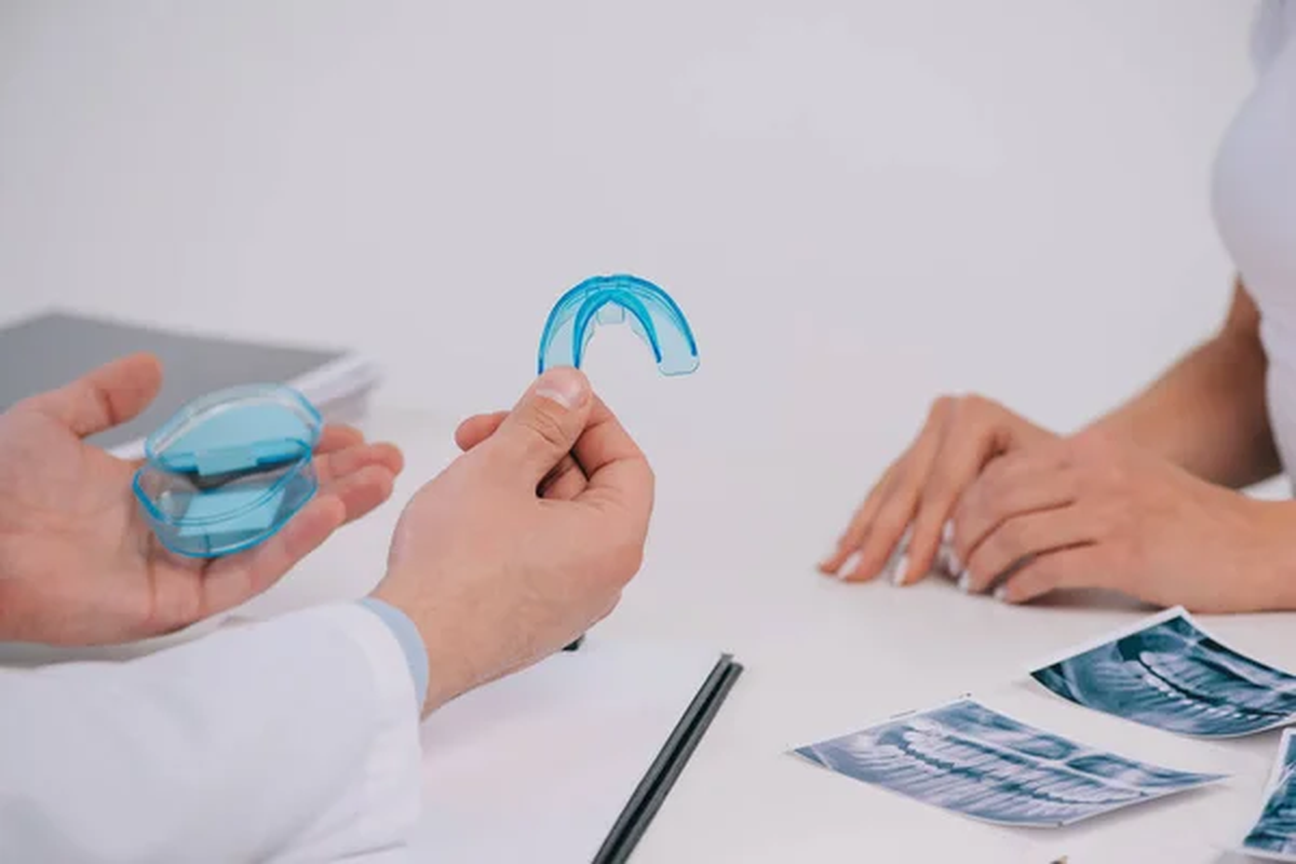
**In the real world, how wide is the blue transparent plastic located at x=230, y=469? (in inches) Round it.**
3

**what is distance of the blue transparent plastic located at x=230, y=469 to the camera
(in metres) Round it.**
1.04

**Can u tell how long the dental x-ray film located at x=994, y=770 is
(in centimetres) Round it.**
15

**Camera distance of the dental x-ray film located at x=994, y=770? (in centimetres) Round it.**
89

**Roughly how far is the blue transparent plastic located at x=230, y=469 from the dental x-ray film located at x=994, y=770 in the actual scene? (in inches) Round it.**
14

